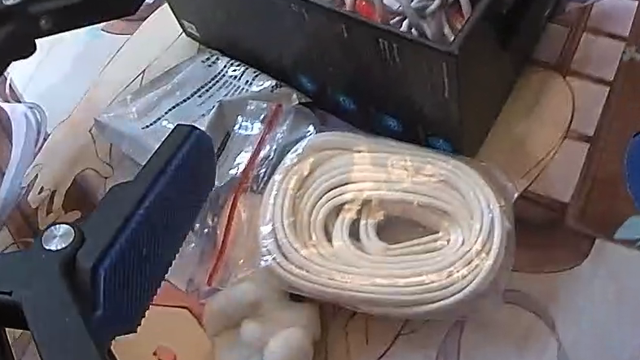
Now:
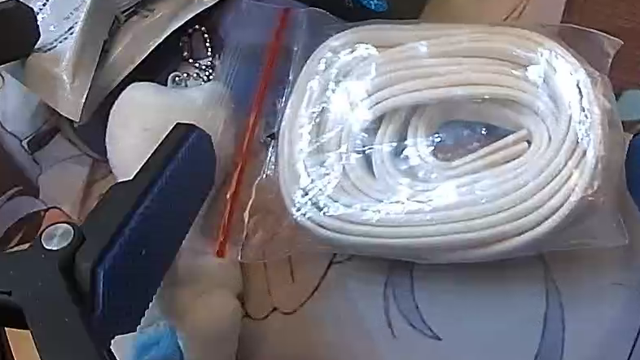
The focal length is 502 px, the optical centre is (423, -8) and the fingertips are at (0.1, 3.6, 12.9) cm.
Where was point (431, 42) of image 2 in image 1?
[477, 173]
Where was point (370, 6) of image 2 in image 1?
[439, 148]
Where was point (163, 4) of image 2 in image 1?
[270, 128]
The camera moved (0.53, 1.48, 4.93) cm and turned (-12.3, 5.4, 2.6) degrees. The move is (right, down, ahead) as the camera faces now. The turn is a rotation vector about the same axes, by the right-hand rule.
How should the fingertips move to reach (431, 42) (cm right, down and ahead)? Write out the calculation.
Match in image 1: (477, 173)
Lens distortion: too large to triangulate
Depth by eye ≈ 12.5 cm
Right of the camera = (x − centre x) × depth / focal length = (431 − 423) × 12.5 / 502 = 0.2 cm
Down from the camera = (y − centre y) × depth / focal length = (42 − (-8)) × 12.5 / 502 = 1.2 cm
Offset = (right, down, depth) − fingertips = (0.2, 1.2, 12.5) − (0.1, 3.6, 12.9) = (0.1, -2.4, -0.4) cm
Between the fingers? no
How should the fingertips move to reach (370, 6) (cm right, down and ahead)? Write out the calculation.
Match in image 1: (439, 148)
Lens distortion: too large to triangulate
Depth by eye ≈ 14.1 cm
Right of the camera = (x − centre x) × depth / focal length = (370 − 423) × 14.1 / 502 = -1.5 cm
Down from the camera = (y − centre y) × depth / focal length = (6 − (-8)) × 14.1 / 502 = 0.4 cm
Offset = (right, down, depth) − fingertips = (-1.5, 0.4, 14.1) − (0.1, 3.6, 12.9) = (-1.6, -3.2, 1.2) cm
Between the fingers? no
